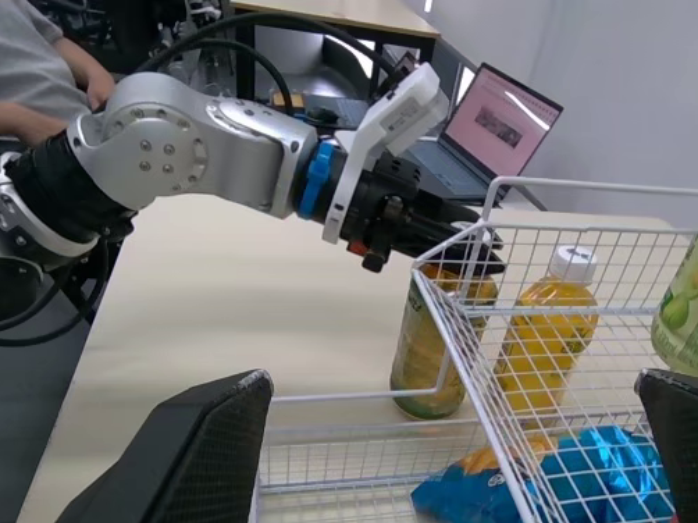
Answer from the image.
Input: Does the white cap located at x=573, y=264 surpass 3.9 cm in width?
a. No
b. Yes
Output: a. No
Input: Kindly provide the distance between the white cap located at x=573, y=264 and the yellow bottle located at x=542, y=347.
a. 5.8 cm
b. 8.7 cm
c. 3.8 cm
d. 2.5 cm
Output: a. 5.8 cm
